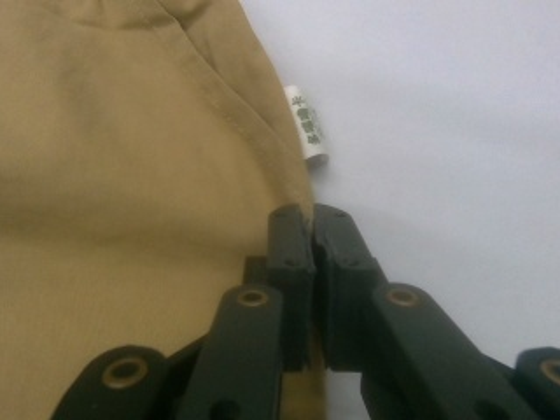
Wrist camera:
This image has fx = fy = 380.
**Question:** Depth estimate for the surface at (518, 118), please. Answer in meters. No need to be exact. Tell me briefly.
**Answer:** The depth of the surface at (518, 118) is 0.15 m.

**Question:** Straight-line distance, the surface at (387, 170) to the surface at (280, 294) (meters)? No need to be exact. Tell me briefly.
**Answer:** Straight-line distance, the surface at (387, 170) to the surface at (280, 294): 0.08 m.

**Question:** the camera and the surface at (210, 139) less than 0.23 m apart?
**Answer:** Yes.

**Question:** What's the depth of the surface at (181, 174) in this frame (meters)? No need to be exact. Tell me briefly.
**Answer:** The distance between the lens and the surface at (181, 174) is 0.10 m.

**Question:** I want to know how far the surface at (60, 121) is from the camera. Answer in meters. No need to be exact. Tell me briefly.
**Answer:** The distance between the lens and the surface at (60, 121) is 0.11 m.

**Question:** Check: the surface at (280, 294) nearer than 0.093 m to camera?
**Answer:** Yes.

